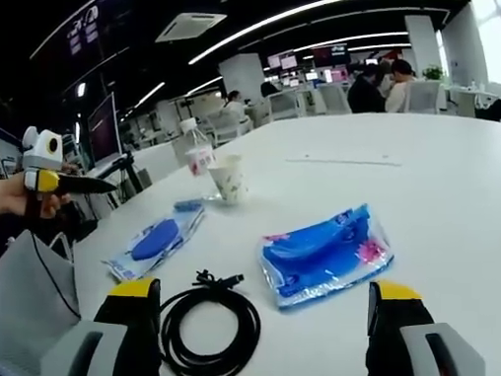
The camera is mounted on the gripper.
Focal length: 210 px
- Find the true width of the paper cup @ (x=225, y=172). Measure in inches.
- About 2.0 in.
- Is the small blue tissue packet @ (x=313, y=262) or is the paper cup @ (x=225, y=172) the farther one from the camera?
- The paper cup.
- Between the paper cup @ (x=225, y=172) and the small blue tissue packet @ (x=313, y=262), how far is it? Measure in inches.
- About 8.6 in.
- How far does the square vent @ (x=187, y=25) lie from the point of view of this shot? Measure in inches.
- About 92.2 in.
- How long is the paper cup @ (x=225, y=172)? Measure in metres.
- About 0.092 m.
